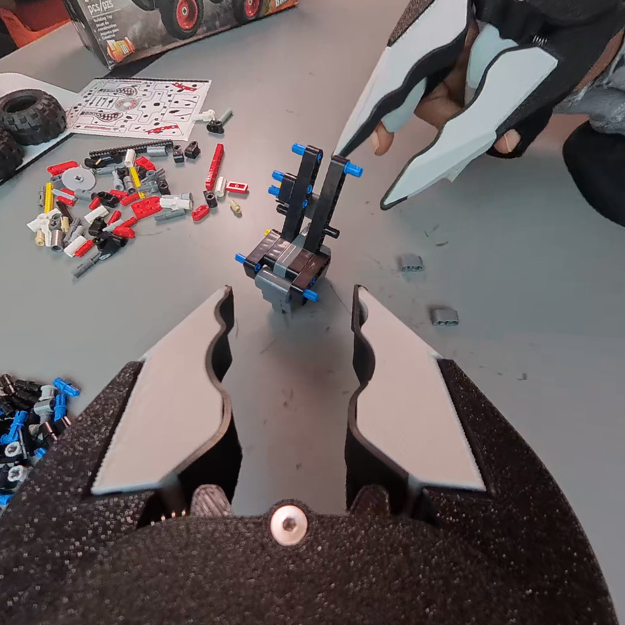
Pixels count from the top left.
What's the depth of pixel column 139, row 2 in this frame? Answer: 0.33 m
Camera distance of pixel column 482, row 62? Answer: 0.19 m
Say which is nearer to the lens: pixel column 274, row 494 or pixel column 500, row 357. Answer: Pixel column 274, row 494
